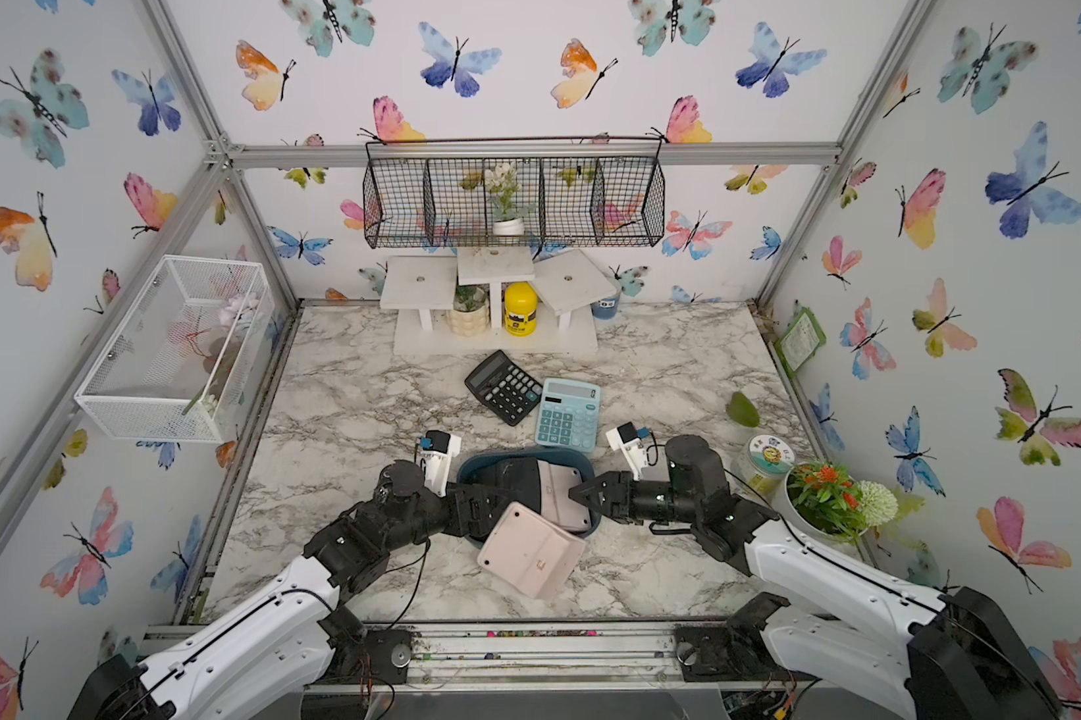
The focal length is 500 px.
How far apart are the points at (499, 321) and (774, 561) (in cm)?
72.4
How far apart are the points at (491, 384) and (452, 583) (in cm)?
38.9
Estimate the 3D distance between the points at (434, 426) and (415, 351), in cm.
20.5
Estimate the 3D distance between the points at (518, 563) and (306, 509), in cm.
40.7
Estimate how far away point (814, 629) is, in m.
0.590
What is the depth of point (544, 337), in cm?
114.9
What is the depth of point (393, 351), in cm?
112.9
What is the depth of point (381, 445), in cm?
98.6
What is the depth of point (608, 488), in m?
0.733
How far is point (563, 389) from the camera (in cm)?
102.6
